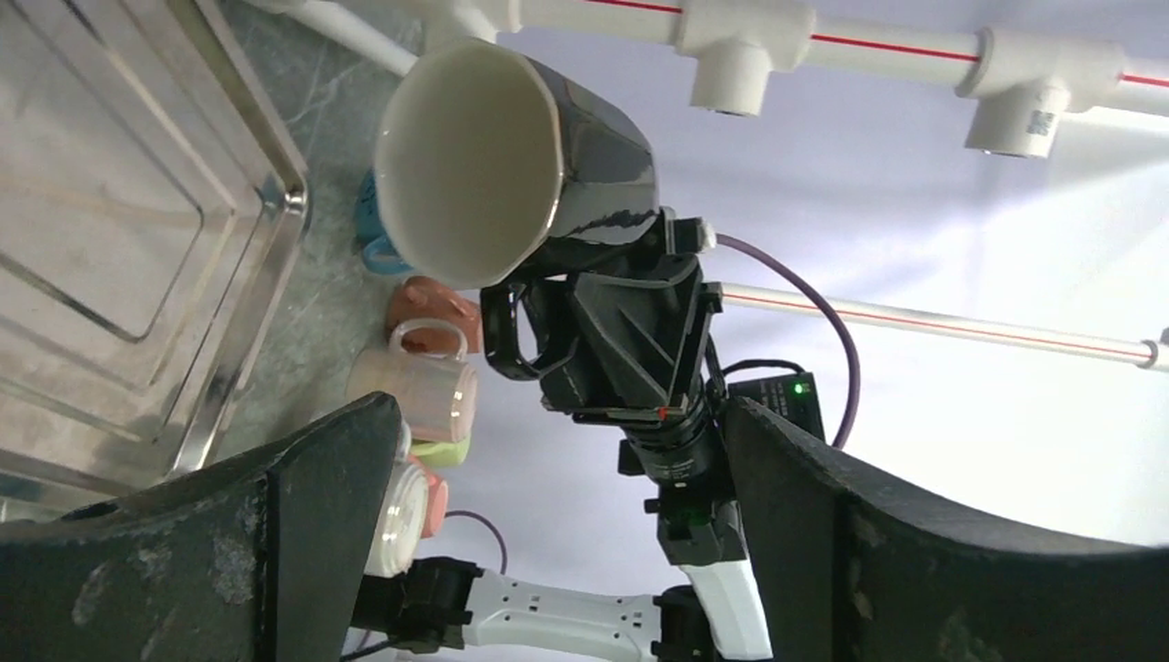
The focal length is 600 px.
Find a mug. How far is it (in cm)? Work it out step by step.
Pixel: (432, 382)
Opposite edges: (348, 380), (476, 380)
Span in the image = 476 - 348 = 128 px
True span ~ 12.7 cm
Depth = focal length * true span / span in the image = 600 * 12.7 / 128 = 59.5 cm
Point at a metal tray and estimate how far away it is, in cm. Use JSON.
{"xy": [156, 196], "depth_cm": 31.2}
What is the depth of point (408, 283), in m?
0.67
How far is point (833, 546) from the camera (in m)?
0.08
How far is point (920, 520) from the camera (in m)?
0.07
